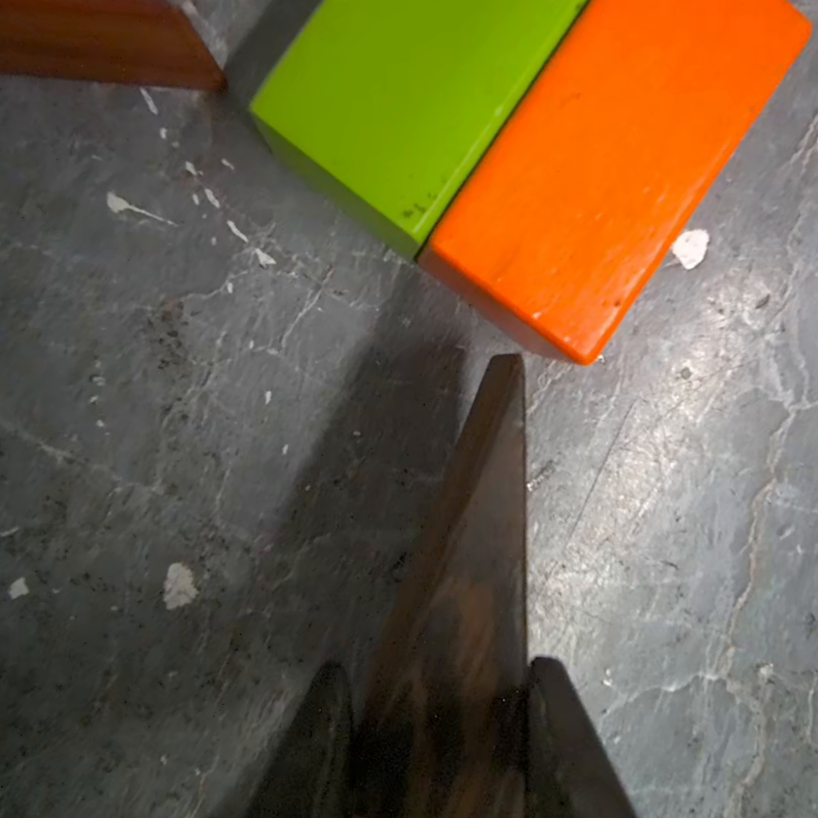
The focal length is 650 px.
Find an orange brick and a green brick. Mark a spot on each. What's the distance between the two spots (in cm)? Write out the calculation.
Orange brick: at (582, 194), depth ≈ 9.1 cm
Green brick: at (401, 77), depth ≈ 8.8 cm
Gap across the image ≈ 2.9 cm
Depth gap = 9.1 − 8.8 = 0.3 cm
Straight-line distance = √(gap across the image² + depth gap²) = √(2.9² + 0.3²) = 2.9 cm
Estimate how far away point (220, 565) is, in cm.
11.6
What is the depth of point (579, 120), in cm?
9.1
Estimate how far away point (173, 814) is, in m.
0.12
